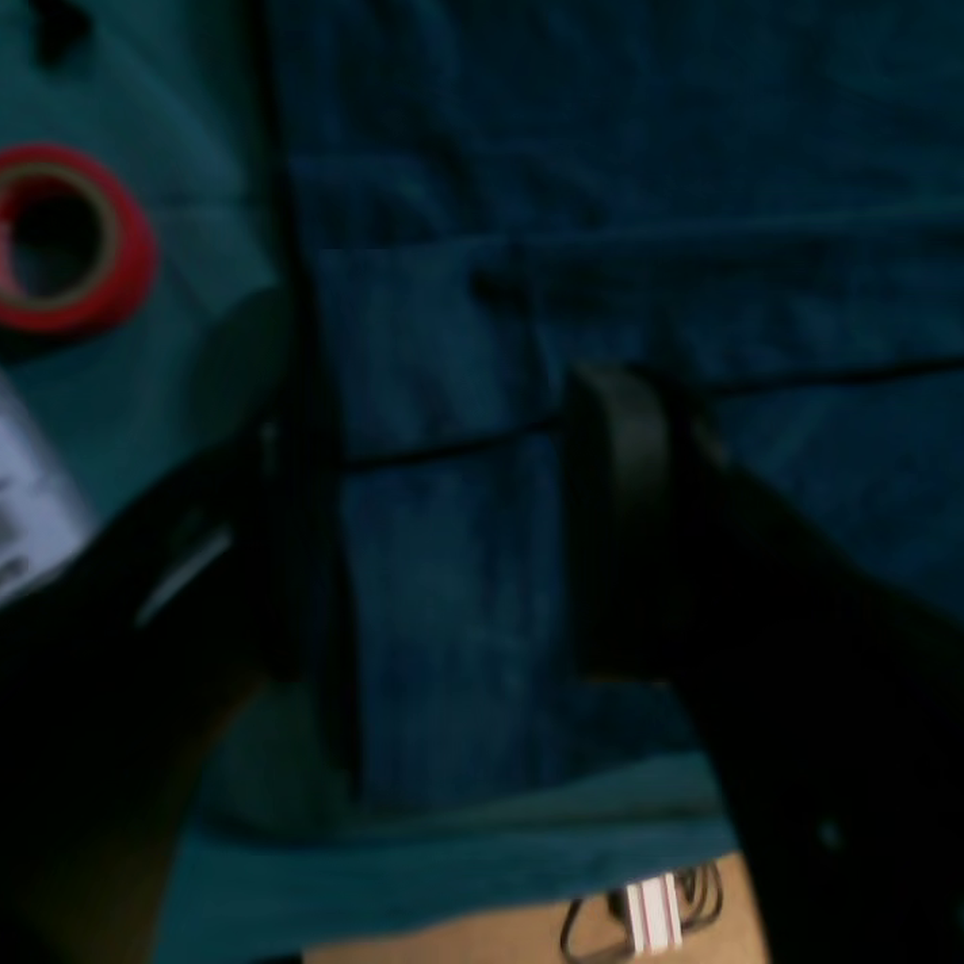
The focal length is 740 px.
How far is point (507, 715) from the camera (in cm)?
19.8
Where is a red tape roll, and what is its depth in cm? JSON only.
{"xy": [37, 173], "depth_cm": 18.6}
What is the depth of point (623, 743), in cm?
19.7
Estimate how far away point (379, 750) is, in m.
0.191
